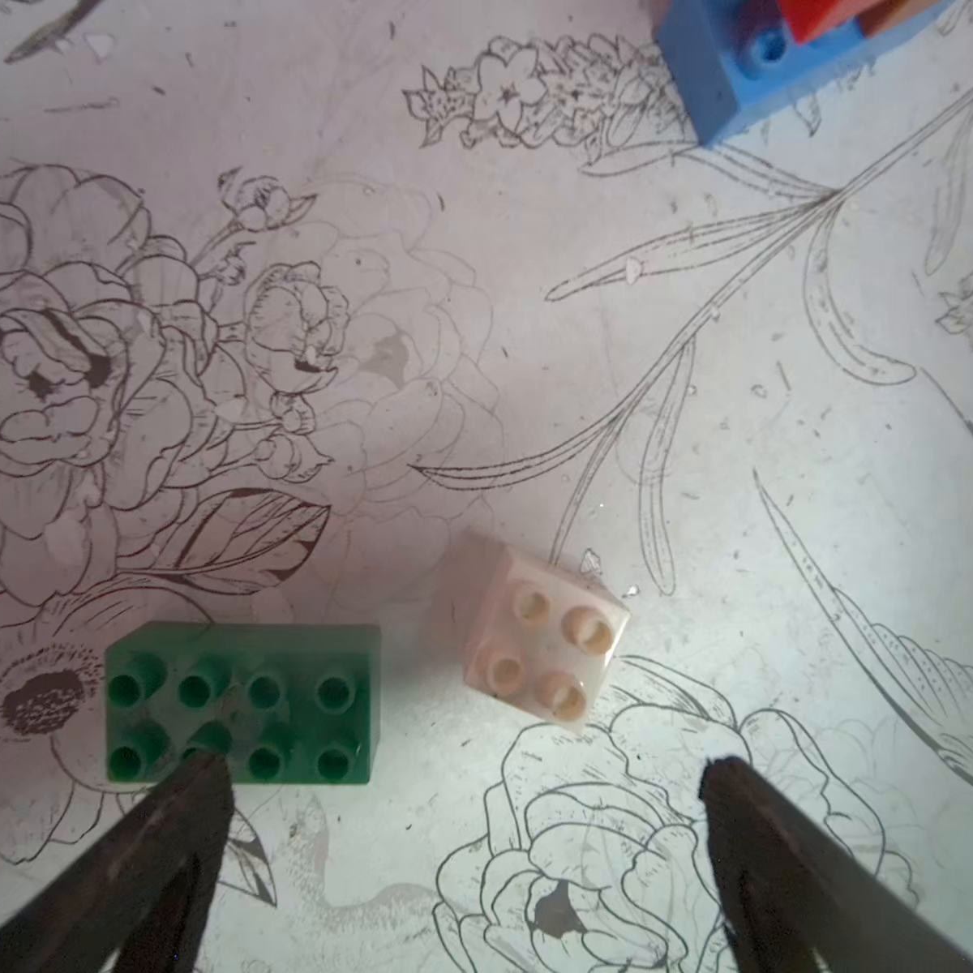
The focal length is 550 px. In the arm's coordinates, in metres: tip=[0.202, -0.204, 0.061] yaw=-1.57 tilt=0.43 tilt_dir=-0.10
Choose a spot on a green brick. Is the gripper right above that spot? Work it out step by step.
Green brick: at (239, 704)
Going straight down, the gripper lands at: (465, 692)
Error right in the picture: about -0.054 m
Error up in the picture: about -0.001 m
Picture right, in the arm's axes = (cos(yaw), sin(yaw)) = (cos(-1.57), sin(-1.57)) = (0.001, -1.000)
Picture up, in the arm's axes = (-sin(yaw), cos(yaw)) = (1.000, 0.001)
Move = error right * picture right + error up * picture up = -0.054 * (0.001, -1.000) + (-0.001) * (1.000, 0.001) = (-0.001, 0.054) m
New position = tip + move = (0.202, -0.204) + (-0.001, 0.054) = (0.201, -0.150) m
Length of the move = sqrt((-0.001)^2 + 0.054^2) = 0.054 m
Lined up (within 0.02 m)? 0.054 >= 0.02, so no
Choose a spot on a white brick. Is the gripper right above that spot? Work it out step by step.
White brick: at (542, 640)
Going straight down, the gripper lands at: (465, 692)
Error right in the picture: about 0.019 m
Error up in the picture: about 0.012 m
Picture right, in the arm's axes = (cos(yaw), sin(yaw)) = (cos(-1.57), sin(-1.57)) = (0.001, -1.000)
Picture up, in the arm's axes = (-sin(yaw), cos(yaw)) = (1.000, 0.001)
Move = error right * picture right + error up * picture up = 0.019 * (0.001, -1.000) + 0.012 * (1.000, 0.001) = (0.012, -0.019) m
New position = tip + move = (0.202, -0.204) + (0.012, -0.019) = (0.214, -0.223) m
Length of the move = sqrt(0.012^2 + (-0.019)^2) = 0.022 m
Lined up (within 0.02 m)? 0.022 >= 0.02, so no
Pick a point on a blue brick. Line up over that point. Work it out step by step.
Blue brick: at (730, 75)
Going straight down, the gripper lands at: (465, 692)
Error right in the picture: about 0.062 m
Error up in the picture: about 0.137 m
Picture right, in the arm's axes = (cos(yaw), sin(yaw)) = (cos(-1.57), sin(-1.57)) = (0.001, -1.000)
Picture up, in the arm's axes = (-sin(yaw), cos(yaw)) = (1.000, 0.001)
Move = error right * picture right + error up * picture up = 0.062 * (0.001, -1.000) + 0.137 * (1.000, 0.001) = (0.137, -0.062) m
New position = tip + move = (0.202, -0.204) + (0.137, -0.062) = (0.339, -0.266) m
Length of the move = sqrt(0.137^2 + (-0.062)^2) = 0.150 m
Lined up already (within 0.02 m)? 0.150 >= 0.02, so no
